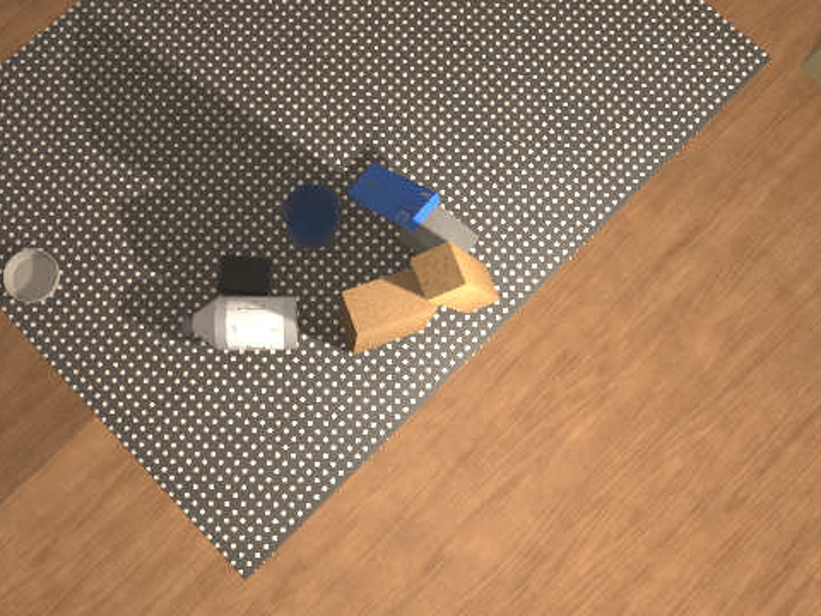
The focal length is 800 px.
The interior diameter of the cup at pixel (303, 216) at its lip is 2.7 inches.
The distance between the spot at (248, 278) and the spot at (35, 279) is 11.4 inches.
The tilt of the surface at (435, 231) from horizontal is 0 deg.
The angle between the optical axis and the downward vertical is 13 deg.
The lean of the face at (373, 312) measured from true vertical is 90 deg.
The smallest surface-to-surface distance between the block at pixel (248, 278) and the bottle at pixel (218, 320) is 0.3 inches.
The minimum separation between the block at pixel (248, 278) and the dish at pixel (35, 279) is 8.3 inches.
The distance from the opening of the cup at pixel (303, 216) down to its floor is 2.2 inches.
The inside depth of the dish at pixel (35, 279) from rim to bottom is 0.7 inches.
